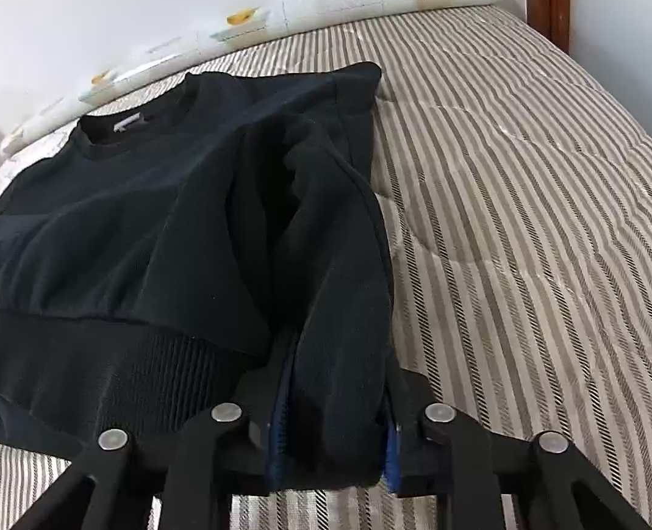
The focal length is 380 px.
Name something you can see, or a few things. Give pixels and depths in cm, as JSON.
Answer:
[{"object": "rolled patterned mat", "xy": [326, 8], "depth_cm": 38.5}]

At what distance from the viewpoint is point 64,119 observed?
17.96 inches

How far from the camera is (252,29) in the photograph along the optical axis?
1.315ft

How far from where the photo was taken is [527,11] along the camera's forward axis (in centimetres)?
38.9

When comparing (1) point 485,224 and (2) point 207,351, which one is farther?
(1) point 485,224

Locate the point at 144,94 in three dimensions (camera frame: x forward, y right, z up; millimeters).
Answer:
(417, -236, 221)

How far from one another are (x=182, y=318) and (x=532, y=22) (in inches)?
22.39

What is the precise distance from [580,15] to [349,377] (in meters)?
0.555

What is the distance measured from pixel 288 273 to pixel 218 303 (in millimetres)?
25

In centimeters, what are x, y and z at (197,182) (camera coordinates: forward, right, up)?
(11.9, -4.3, 2.7)

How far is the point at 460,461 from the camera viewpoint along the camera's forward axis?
6.3 cm

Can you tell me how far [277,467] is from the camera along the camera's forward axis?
0.227 feet

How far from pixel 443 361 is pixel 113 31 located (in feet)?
1.850

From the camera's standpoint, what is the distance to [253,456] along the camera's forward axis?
0.069 metres

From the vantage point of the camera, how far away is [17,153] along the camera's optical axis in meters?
0.456

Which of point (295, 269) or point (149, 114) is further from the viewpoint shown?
point (149, 114)

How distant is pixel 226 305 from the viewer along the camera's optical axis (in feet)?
0.359

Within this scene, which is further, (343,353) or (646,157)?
(646,157)
